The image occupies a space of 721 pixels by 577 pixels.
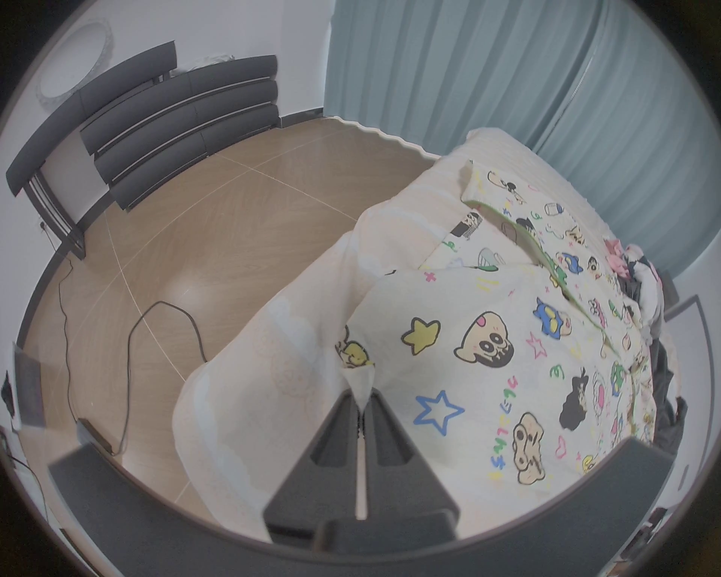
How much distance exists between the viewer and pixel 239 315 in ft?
1.696

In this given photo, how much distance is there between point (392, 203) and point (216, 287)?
0.609 m

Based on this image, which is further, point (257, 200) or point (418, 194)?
point (257, 200)

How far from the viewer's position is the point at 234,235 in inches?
25.31

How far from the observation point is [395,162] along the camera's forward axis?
3.593 ft

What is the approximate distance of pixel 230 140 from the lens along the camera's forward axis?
3.009 ft

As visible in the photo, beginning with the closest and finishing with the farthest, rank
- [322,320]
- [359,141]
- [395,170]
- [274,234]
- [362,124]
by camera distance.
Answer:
[322,320], [274,234], [395,170], [359,141], [362,124]

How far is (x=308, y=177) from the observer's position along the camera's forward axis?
2.859ft

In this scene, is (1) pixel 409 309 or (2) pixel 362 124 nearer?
(1) pixel 409 309

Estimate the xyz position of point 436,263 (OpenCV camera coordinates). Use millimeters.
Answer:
(62, -20, 150)

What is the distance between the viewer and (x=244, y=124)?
36.25 inches

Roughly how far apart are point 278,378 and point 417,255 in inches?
5.22

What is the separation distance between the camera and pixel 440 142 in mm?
1156

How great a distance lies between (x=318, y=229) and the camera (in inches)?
28.18

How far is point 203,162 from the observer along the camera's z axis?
855mm

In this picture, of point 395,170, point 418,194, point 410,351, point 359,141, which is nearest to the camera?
point 410,351

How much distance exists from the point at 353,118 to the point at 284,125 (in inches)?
23.00

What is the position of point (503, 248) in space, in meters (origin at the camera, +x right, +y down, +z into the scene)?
(0.149, -0.041, 0.172)

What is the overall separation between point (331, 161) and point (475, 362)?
1.187 metres

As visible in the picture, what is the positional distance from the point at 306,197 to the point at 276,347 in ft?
2.735

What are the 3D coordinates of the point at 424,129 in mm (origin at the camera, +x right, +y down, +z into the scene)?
(476, -1172, 1145)

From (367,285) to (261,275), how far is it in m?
0.556
